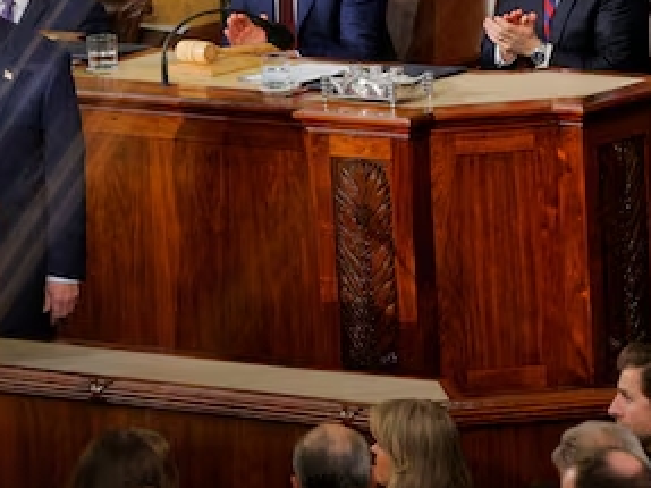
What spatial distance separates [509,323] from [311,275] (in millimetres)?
684

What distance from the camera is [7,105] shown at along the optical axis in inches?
584

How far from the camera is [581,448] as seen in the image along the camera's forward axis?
1057 cm

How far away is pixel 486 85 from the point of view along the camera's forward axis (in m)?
15.7

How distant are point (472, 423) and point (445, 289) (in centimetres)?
235

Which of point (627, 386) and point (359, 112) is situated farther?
point (359, 112)

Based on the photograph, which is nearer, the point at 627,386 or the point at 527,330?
the point at 627,386

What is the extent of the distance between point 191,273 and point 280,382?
2.52m

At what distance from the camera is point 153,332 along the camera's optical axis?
16374 millimetres

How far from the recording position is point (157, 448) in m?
11.0

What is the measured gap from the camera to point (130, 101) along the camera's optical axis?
52.9 ft

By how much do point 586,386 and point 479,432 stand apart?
87.7 inches

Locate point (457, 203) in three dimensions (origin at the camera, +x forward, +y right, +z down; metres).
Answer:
(15.24, 0.38, -0.12)

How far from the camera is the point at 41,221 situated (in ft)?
48.5

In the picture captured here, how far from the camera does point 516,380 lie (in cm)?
1537

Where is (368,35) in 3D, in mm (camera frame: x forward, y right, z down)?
(17462, 142, -686)

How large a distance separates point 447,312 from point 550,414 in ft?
7.56

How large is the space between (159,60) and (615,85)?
2091 mm

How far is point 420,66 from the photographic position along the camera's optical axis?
15980mm

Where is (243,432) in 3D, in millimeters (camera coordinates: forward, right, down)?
(13143, -202, 466)
